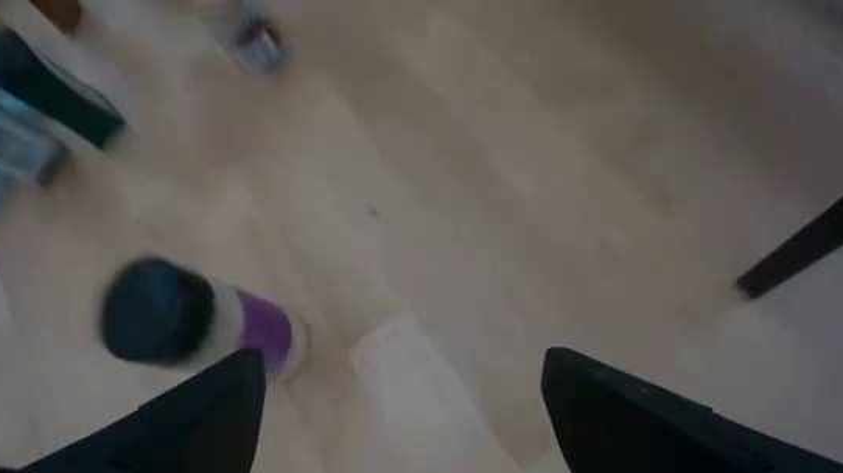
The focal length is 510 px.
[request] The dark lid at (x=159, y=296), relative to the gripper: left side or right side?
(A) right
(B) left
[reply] (B)
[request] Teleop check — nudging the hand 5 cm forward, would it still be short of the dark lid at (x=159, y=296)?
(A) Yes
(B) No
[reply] (A)
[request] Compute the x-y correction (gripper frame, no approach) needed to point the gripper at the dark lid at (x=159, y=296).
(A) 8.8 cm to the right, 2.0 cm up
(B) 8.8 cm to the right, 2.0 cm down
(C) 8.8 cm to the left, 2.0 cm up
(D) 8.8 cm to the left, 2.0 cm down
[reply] (D)
